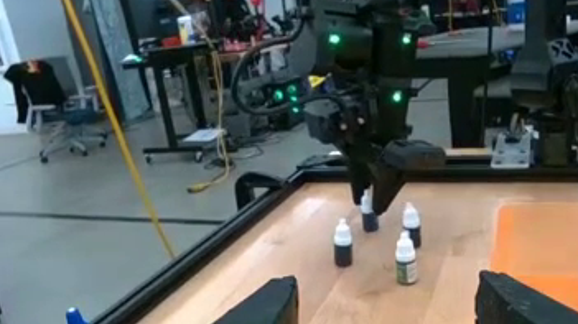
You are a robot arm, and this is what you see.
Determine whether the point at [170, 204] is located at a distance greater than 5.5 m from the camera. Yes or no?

No

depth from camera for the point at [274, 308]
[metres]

The camera is separated from the point at [274, 308] by 0.09 m.

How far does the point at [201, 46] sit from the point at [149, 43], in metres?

The segment joining the point at [149, 43] and the point at [201, 46] has a length of 0.36 m.

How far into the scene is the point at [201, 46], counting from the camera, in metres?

The point at [201, 46] appears at a camera distance of 3.78 m.

